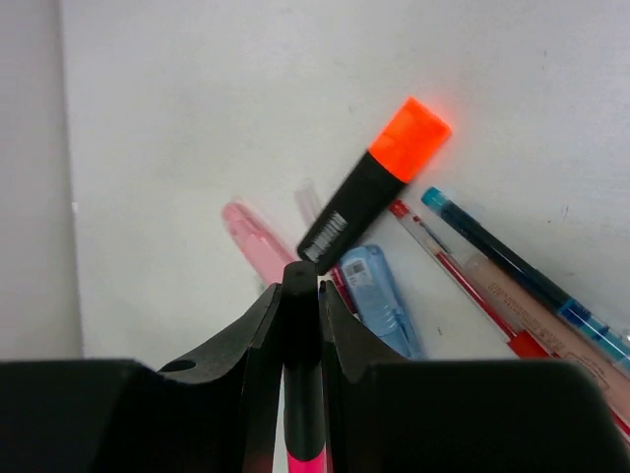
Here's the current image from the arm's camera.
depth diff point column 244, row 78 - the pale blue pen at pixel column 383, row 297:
6.6 centimetres
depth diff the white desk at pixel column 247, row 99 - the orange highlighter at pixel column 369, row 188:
7.7 centimetres
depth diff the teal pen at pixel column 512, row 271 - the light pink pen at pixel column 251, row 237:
-10.3 centimetres
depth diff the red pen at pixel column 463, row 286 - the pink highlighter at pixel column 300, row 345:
5.8 centimetres
